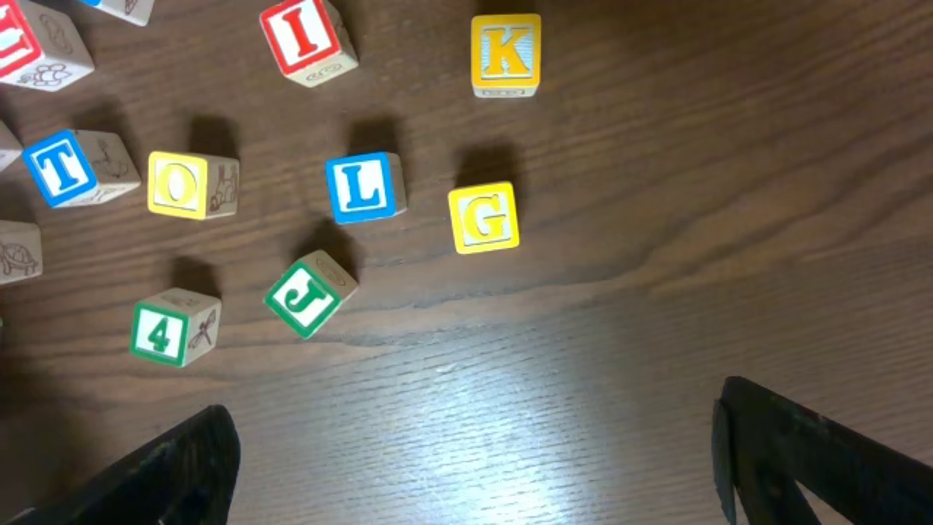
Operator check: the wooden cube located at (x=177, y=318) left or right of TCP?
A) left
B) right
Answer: A)
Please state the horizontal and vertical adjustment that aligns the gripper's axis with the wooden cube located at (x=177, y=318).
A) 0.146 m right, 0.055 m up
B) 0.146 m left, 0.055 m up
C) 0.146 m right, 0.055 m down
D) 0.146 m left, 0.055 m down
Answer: D)
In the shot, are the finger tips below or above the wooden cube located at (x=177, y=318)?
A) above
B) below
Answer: B)
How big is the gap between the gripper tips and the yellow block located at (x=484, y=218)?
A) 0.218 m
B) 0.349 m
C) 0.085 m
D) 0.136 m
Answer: D)
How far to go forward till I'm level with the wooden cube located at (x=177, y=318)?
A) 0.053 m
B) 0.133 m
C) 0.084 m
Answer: B)
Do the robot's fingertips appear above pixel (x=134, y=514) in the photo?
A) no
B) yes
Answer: B)
